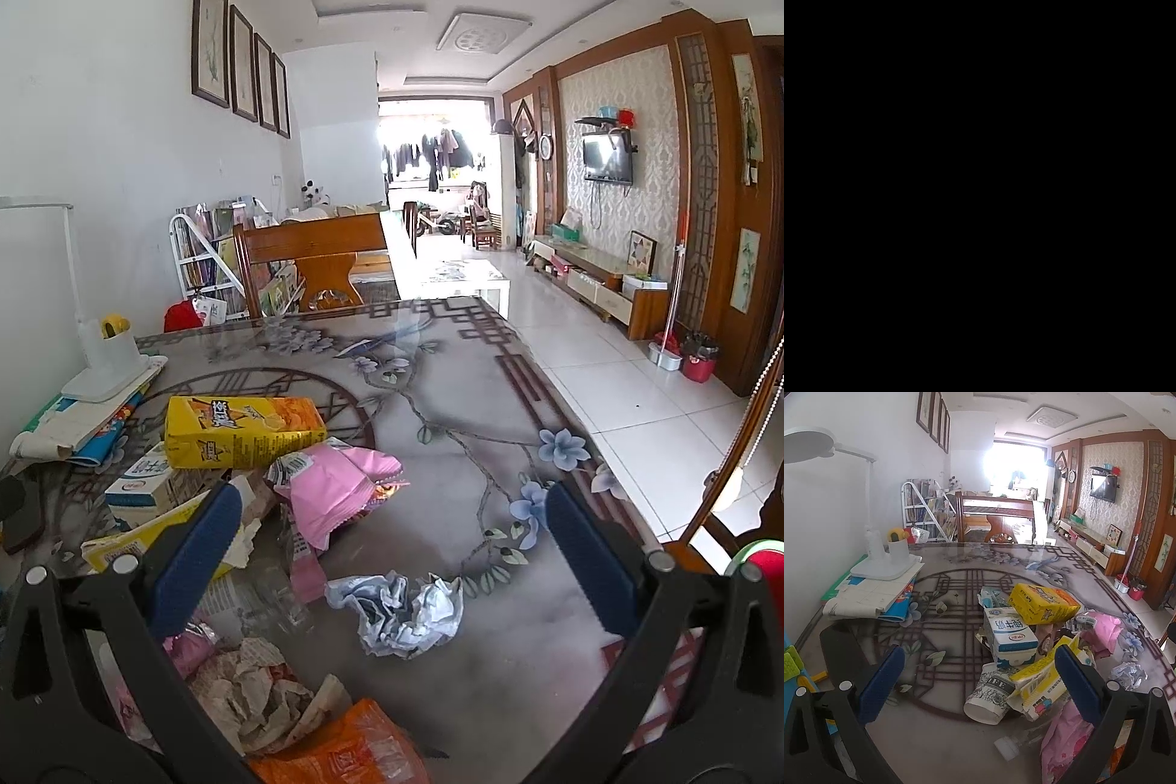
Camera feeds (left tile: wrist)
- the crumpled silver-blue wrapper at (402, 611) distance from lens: 18.2 cm
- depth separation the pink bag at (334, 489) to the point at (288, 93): 216.9 cm
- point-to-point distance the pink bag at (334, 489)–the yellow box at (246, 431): 9.3 cm
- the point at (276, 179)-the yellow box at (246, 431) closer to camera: The yellow box at (246, 431)
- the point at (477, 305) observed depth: 72.0 cm
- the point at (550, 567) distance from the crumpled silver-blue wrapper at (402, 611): 13.4 cm
